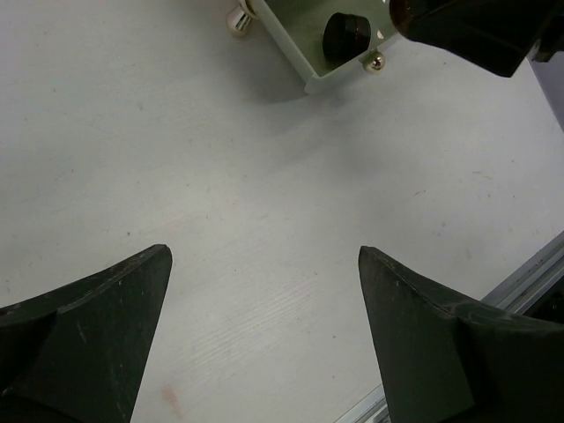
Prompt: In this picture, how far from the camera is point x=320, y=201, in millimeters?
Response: Somewhere near 370 mm.

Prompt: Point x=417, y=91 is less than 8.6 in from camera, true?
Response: no

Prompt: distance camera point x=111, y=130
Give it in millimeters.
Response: Close to 304 mm.

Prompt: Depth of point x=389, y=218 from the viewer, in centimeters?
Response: 40.0 cm.

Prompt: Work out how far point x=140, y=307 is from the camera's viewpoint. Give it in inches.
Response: The camera is 4.7 in from point x=140, y=307.

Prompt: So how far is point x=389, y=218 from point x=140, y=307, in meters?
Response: Roughly 0.333 m in a straight line.

